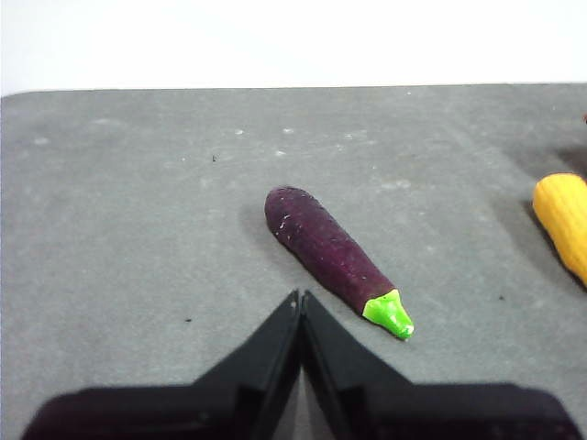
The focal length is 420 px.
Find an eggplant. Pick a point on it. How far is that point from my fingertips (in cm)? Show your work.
Where the fingertips would meet: at (300, 304), depth ≈ 13.3 cm
Eggplant: at (329, 254), depth ≈ 28.5 cm
Ahead = object depth - fingertip depth = 28.5 - 13.3 = 15.2 cm
Right of the fingertips ≈ 2.0 cm
Down from the fingertips ≈ -0.4 cm
Total distance = sqrt(ahead^2 + right^2 + down^2) = sqrt(15.2^2 + 2.0^2 + (-0.4)^2) = 15.3 cm
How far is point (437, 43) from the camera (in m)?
0.692
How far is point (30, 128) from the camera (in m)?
0.519
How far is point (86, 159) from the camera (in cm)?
44.9
